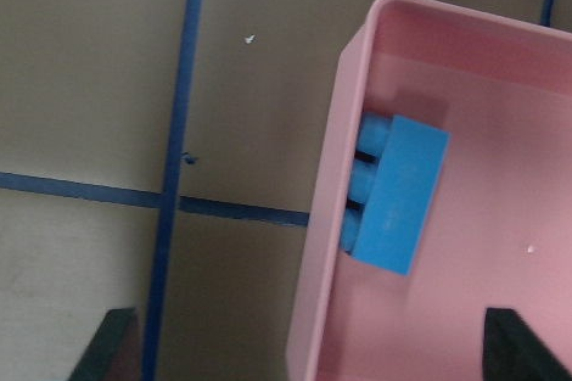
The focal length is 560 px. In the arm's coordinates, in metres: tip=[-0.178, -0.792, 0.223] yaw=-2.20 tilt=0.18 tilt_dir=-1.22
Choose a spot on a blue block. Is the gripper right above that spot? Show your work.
Blue block: at (411, 147)
Spot straight below the gripper: (257, 213)
Gap right in the image: about 0.094 m
Gap up in the image: about 0.044 m
Image right, in the arm's axes = (cos(yaw), sin(yaw)) = (cos(-2.20), sin(-2.20)) = (-0.589, -0.808)
Image up, in the arm's axes = (-sin(yaw), cos(yaw)) = (0.808, -0.589)
Move = gap right * image right + gap up * image up = 0.094 * (-0.589, -0.808) + 0.044 * (0.808, -0.589) = (-0.020, -0.102) m
Goal = tip + move = (-0.178, -0.792) + (-0.020, -0.102) = (-0.198, -0.894) m
Length of the move = sqrt((-0.020)^2 + (-0.102)^2) = 0.104 m
Lined up (within 0.02 m)? 0.104 >= 0.02, so no
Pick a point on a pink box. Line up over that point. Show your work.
Pink box: at (542, 227)
Spot straight below the gripper: (257, 213)
Gap right in the image: about 0.200 m
Gap up in the image: about -0.014 m
Image right, in the arm's axes = (cos(yaw), sin(yaw)) = (cos(-2.20), sin(-2.20)) = (-0.589, -0.808)
Image up, in the arm's axes = (-sin(yaw), cos(yaw)) = (0.808, -0.589)
Move = gap right * image right + gap up * image up = 0.200 * (-0.589, -0.808) + (-0.014) * (0.808, -0.589) = (-0.129, -0.153) m
Goal = tip + move = (-0.178, -0.792) + (-0.129, -0.153) = (-0.307, -0.945) m
Length of the move = sqrt((-0.129)^2 + (-0.153)^2) = 0.200 m
Lined up before moving (within 0.02 m)? 0.200 >= 0.02, so no
